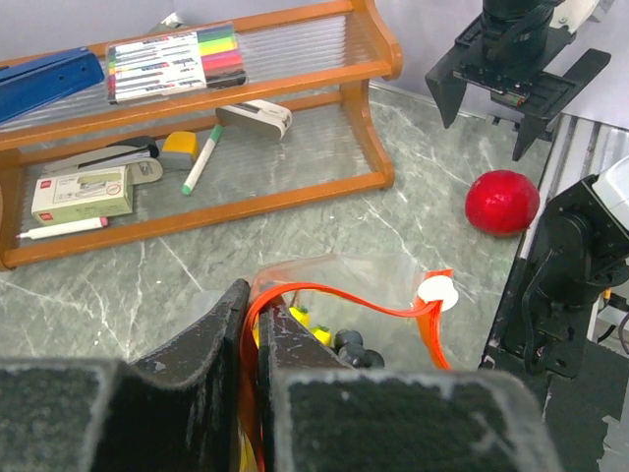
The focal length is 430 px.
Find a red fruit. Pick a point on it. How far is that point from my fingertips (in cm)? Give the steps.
Where the fingertips would meet: at (254, 288), depth ≈ 14.9 cm
Red fruit: at (503, 196), depth ≈ 45.9 cm
Forward = object depth - fingertip depth = 45.9 - 14.9 = 31.0 cm
Right of the fingertips ≈ 25.8 cm
Down from the fingertips ≈ -6.4 cm
Straight-line distance = sqrt(forward^2 + right^2 + down^2) = sqrt(31.0^2 + 25.8^2 + (-6.4)^2) = 40.8 cm
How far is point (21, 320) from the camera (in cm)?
47.9
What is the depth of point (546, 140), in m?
0.583
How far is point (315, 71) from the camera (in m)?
0.449
